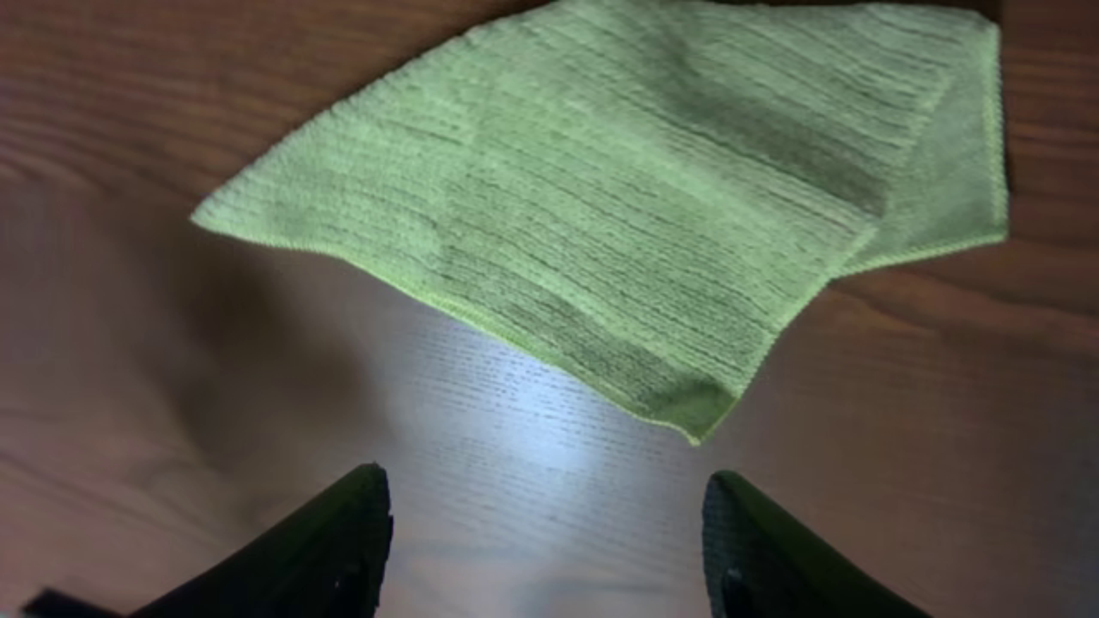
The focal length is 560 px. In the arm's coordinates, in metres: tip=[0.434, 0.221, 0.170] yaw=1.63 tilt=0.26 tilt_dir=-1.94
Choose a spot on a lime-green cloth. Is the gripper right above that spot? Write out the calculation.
Lime-green cloth: at (653, 191)
Spot straight below the gripper: (636, 269)
Gap right in the picture ~ 0.006 m
Gap up in the picture ~ 0.036 m
Picture right, in the arm's axes = (cos(yaw), sin(yaw)) = (cos(1.63), sin(1.63)) = (-0.059, 0.998)
Picture up, in the arm's axes = (-sin(yaw), cos(yaw)) = (-0.998, -0.059)
Move = gap right * picture right + gap up * picture up = 0.006 * (-0.059, 0.998) + 0.036 * (-0.998, -0.059) = (-0.036, 0.004) m
New position = tip + move = (0.434, 0.221) + (-0.036, 0.004) = (0.398, 0.225) m
Length of the move = sqrt((-0.036)**2 + 0.004**2) = 0.036 m
Lined up (within 0.02 m)? 0.036 >= 0.02, so no
